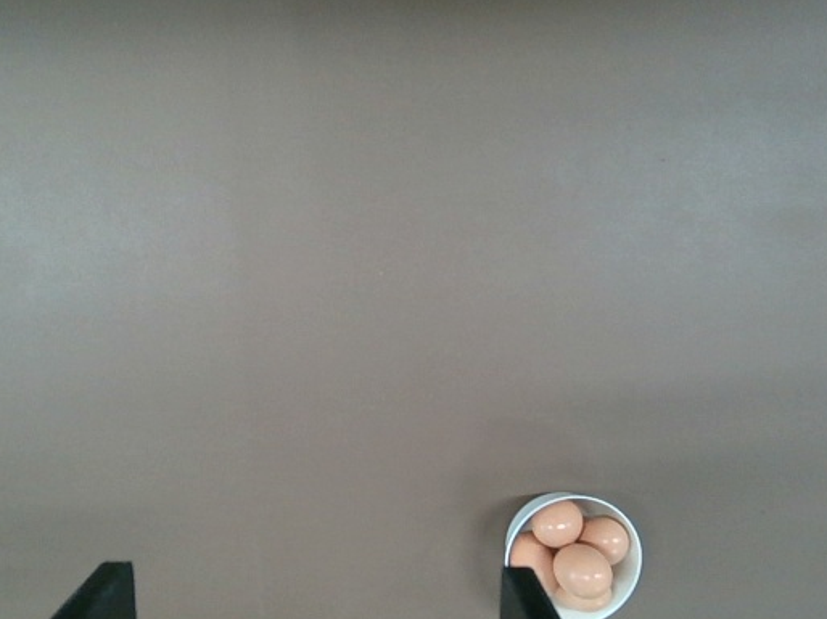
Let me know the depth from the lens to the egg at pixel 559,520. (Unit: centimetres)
52.9 cm
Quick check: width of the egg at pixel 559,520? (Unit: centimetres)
4.5 cm
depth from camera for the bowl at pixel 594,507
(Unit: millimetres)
553 mm
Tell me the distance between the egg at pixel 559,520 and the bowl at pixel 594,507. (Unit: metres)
0.047 m
